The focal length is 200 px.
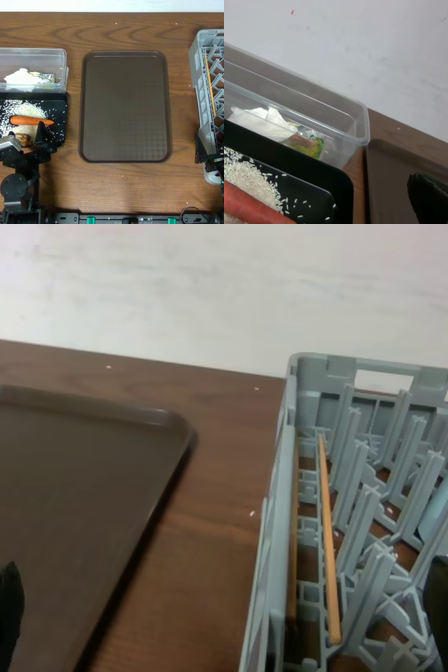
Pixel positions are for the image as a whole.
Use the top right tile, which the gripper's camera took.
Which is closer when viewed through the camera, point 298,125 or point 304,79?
point 298,125

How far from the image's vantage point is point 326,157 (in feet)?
1.05

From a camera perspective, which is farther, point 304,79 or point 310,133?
point 304,79

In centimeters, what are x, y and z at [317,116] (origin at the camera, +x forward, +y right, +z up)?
(40.6, -3.8, -0.8)

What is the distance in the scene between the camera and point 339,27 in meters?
0.54

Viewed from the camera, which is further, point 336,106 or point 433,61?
point 433,61

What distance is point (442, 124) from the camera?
645 millimetres

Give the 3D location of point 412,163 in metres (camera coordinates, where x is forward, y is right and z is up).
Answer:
(0.476, 0.170, -0.116)

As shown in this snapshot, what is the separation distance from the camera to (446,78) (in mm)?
582

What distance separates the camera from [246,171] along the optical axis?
26.9cm

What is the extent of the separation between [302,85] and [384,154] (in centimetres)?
23.4

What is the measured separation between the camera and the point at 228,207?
0.659 feet

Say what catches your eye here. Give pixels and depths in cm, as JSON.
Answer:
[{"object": "carrot", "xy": [247, 202], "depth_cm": 20.7}]

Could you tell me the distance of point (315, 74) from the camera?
60.1 centimetres

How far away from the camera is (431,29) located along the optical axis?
534 mm

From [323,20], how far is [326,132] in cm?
37.2

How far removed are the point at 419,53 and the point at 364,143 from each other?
0.38 metres

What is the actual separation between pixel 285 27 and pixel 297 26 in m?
0.04
